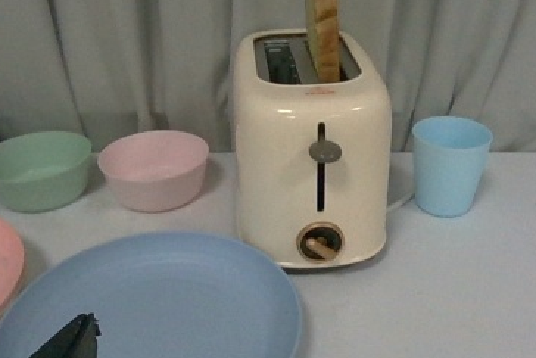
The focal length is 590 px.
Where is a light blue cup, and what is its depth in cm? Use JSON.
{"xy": [451, 143], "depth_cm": 60.7}
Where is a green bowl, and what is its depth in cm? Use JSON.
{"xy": [55, 158], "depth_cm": 67.9}
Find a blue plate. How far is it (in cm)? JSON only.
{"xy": [199, 316], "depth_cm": 47.1}
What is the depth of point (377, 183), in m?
0.48
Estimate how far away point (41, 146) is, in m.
0.68
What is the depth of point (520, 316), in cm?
47.1
